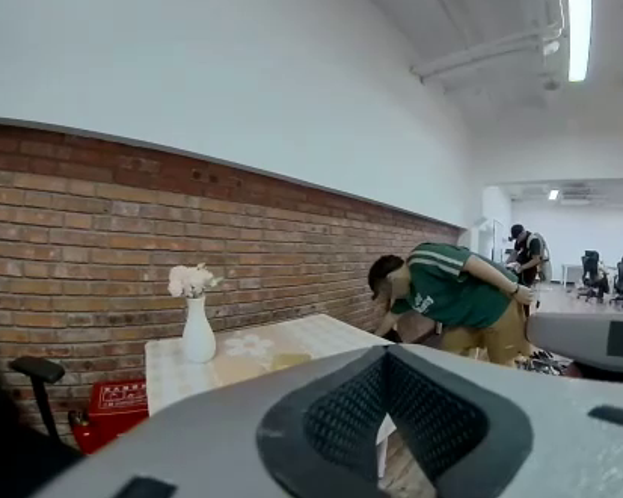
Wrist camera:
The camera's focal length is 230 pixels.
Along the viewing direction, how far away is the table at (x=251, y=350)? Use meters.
approximately 0.80 metres

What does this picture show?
It shows an indoor room where a person in a green shirt bends over beside a table with a vase of flowers, while someone else stands in the background and part of a gripper fills the foreground.

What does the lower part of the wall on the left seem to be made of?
It seems to be made of brick.

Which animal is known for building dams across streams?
The beaver is known for building dams.

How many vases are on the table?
There is one vase on the table.

